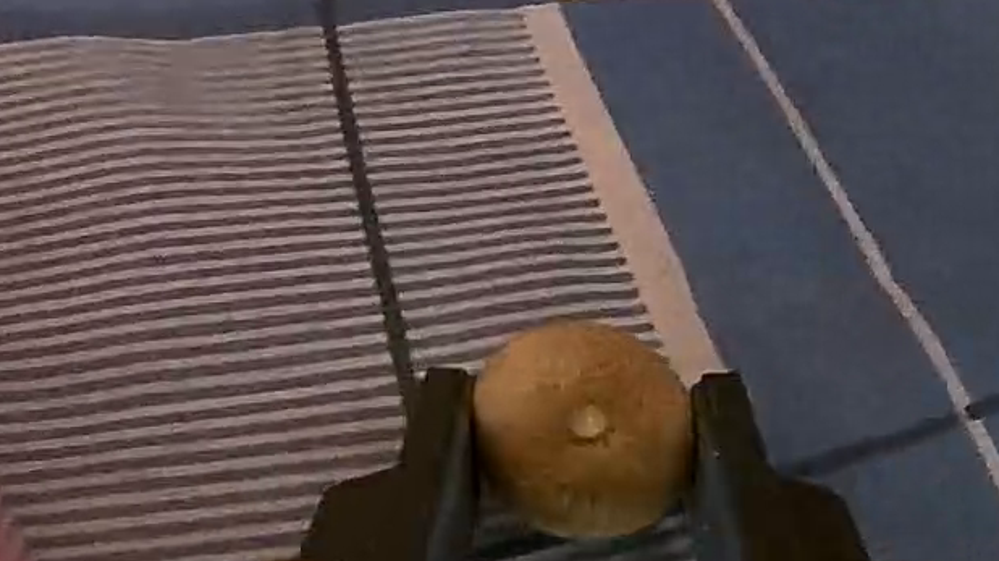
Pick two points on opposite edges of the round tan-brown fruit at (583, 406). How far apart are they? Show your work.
Real span ≈ 2.6 cm
Edge pixels: (583, 319), (583, 540)
Apparent span = 540 - 319 = 221 px
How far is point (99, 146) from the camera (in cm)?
15.0
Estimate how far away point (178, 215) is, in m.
0.143
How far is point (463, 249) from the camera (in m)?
0.148
